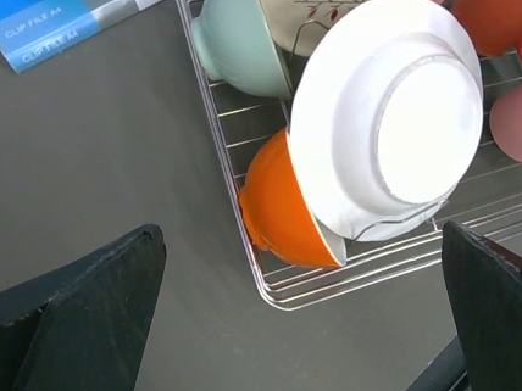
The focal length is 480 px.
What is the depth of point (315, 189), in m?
0.36
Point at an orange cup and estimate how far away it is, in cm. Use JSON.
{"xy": [282, 227], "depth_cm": 33.2}
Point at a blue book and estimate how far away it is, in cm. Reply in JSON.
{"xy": [32, 21], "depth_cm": 42.7}
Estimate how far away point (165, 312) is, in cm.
41.2
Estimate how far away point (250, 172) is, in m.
0.36
